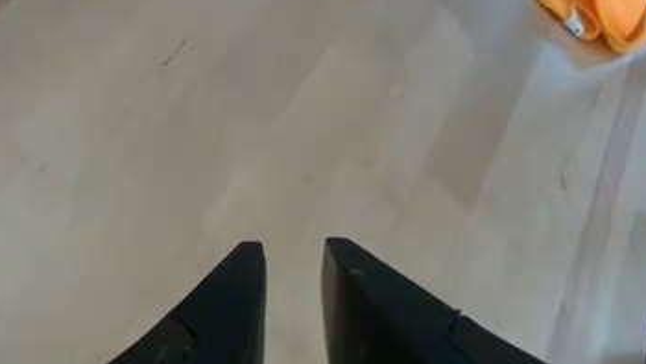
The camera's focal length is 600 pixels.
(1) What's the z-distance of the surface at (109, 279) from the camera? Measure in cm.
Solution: 26.2 cm
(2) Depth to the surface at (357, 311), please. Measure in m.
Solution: 0.082 m
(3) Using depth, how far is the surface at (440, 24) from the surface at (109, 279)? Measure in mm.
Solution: 308 mm
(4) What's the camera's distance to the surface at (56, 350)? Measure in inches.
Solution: 9.5 in
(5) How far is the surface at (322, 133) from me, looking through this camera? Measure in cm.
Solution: 35.9 cm
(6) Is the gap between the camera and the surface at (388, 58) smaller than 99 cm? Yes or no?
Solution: yes
